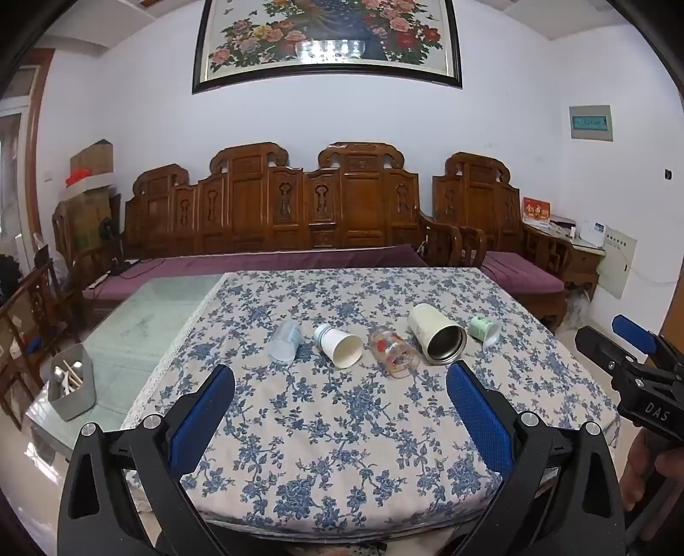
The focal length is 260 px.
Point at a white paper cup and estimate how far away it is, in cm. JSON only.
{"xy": [340, 346], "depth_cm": 47.6}
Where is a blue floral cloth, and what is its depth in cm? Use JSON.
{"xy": [316, 450], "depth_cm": 32.7}
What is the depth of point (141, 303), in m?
0.717
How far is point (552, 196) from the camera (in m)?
1.473
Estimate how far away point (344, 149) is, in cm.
142.1
